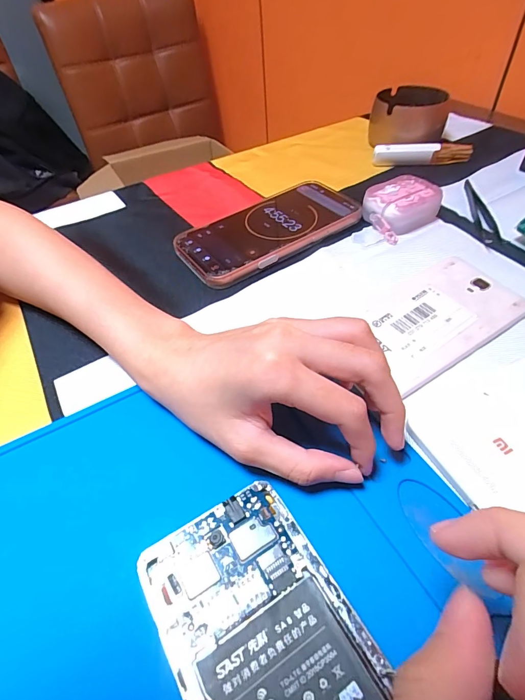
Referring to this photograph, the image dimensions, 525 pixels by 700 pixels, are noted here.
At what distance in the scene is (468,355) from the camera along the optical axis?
0.243m

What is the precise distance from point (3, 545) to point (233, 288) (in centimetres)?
21.6

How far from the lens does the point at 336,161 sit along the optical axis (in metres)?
0.461

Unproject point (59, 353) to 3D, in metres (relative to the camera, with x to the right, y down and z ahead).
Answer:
(-0.146, 0.003, 0.273)

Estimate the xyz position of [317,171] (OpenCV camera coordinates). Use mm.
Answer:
(65, -210, 447)

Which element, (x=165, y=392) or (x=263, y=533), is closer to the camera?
(x=263, y=533)

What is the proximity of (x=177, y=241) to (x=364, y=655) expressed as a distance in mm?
312

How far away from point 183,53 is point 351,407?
4.122ft

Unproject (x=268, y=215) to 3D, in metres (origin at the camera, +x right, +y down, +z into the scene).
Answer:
(0.006, -0.126, 0.356)

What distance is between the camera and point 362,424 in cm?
16.6

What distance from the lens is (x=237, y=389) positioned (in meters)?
0.175

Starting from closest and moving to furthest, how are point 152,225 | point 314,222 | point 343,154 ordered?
point 314,222 < point 152,225 < point 343,154

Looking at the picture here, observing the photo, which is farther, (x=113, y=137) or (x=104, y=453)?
(x=113, y=137)

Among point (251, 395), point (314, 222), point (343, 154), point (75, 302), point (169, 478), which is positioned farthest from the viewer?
point (343, 154)

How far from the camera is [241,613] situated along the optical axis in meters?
0.156

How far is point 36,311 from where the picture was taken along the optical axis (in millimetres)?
307

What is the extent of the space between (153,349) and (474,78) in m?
0.639

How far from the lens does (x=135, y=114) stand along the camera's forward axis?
3.647 feet

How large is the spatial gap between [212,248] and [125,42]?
102.7cm

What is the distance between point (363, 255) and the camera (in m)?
0.327

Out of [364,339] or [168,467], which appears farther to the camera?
[168,467]

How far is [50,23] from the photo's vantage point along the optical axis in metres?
0.926

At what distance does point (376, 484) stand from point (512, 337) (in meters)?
0.152
